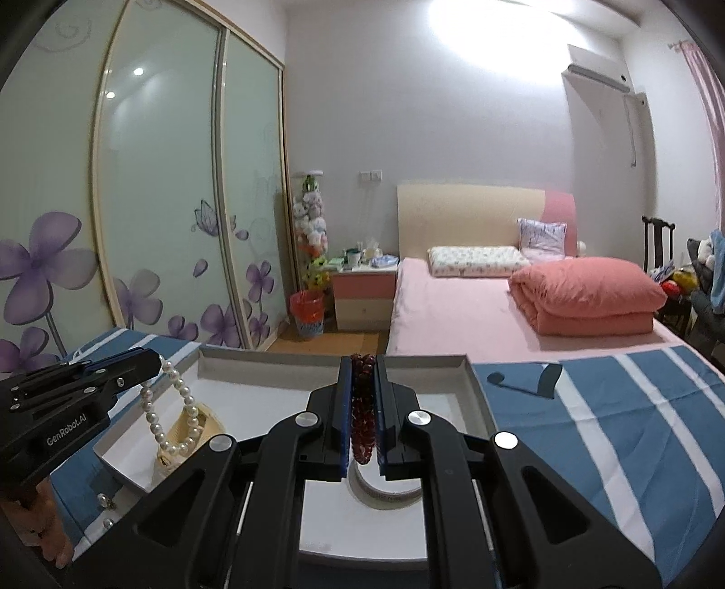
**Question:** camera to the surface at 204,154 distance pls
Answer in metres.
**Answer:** 1.17 metres

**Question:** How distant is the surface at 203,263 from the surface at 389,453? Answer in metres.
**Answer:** 1.45 metres

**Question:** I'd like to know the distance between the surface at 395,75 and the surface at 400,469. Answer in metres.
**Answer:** 2.40 metres

